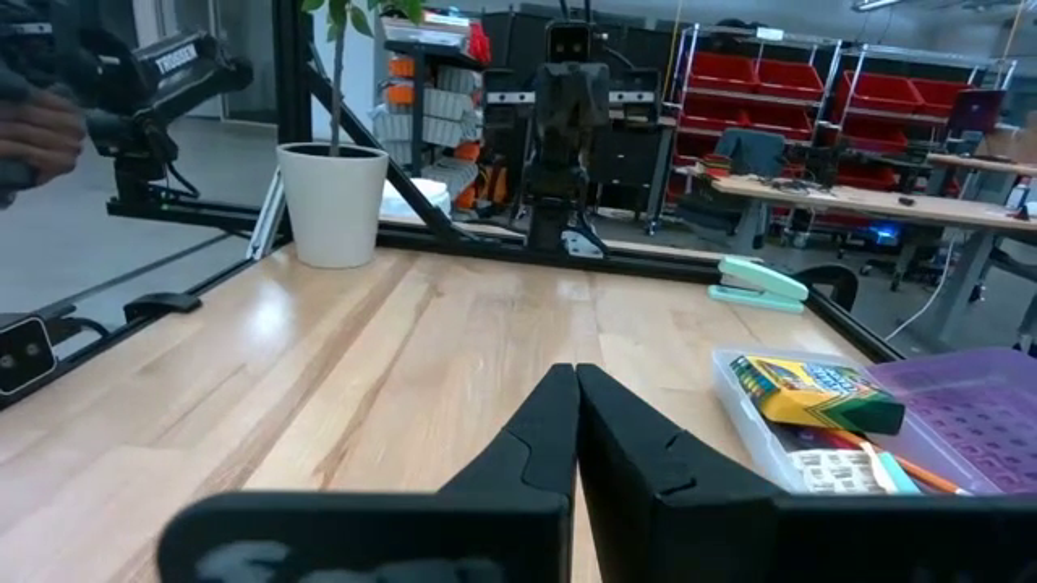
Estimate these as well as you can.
Based on the photo, is the plant pot seen at 332,185 narrow enough to grip with fingers that open to 17 centimeters? yes
In this wrist-camera image, is the plant pot seen at 332,185 farther from the camera than the yellow-green crayon box seen at 804,394 or closer to it? farther
If the yellow-green crayon box seen at 804,394 stays put, which way does the plant pot seen at 332,185 go to reach it, right or left? right
To get to the yellow-green crayon box seen at 804,394, does the plant pot seen at 332,185 need to travel up or down in the frame? down
